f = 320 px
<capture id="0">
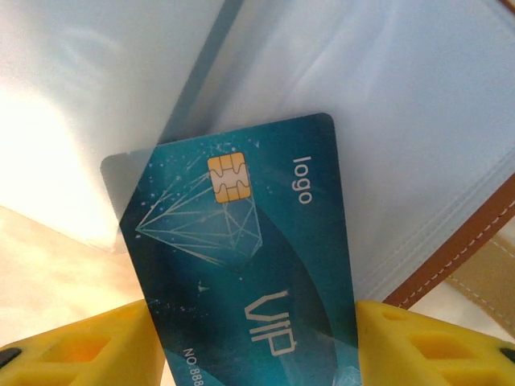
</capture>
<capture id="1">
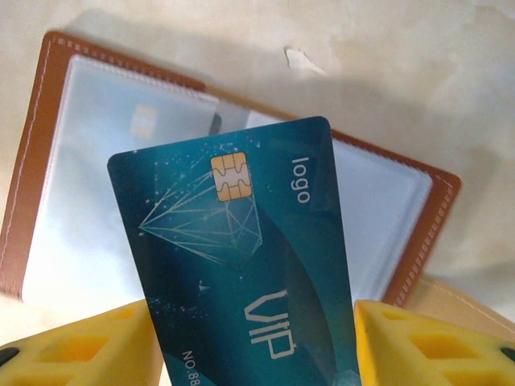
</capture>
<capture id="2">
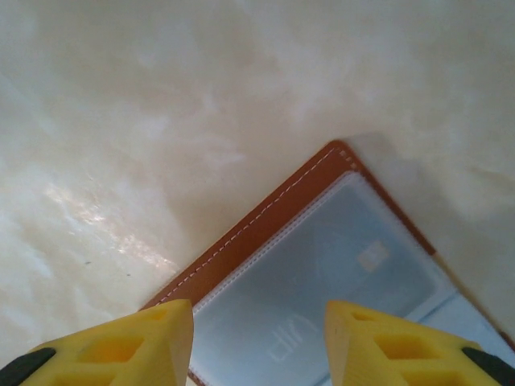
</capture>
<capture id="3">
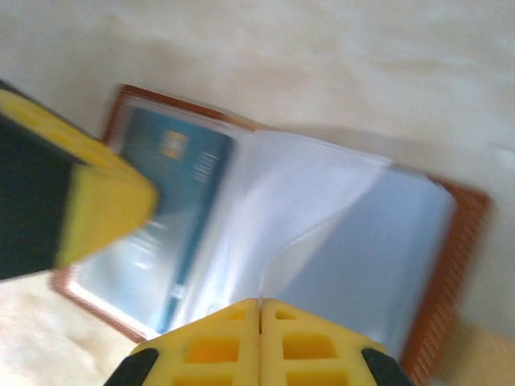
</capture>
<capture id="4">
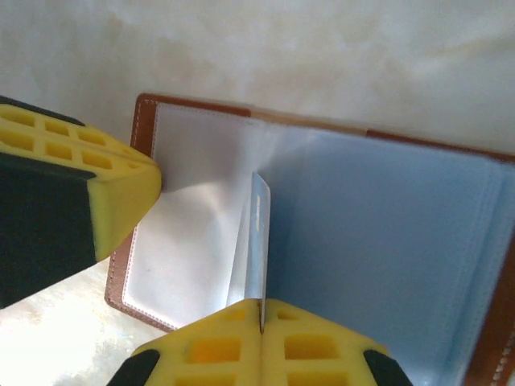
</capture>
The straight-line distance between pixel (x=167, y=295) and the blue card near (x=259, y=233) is 61mm.
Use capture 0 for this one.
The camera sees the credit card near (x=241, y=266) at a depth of 78mm.
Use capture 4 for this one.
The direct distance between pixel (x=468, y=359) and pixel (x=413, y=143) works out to 71mm.
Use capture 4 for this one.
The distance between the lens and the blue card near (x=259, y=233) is 122mm.
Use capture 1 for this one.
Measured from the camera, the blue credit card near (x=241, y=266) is 81mm away.
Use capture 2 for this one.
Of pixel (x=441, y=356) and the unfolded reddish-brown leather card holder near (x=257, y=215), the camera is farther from the unfolded reddish-brown leather card holder near (x=257, y=215).
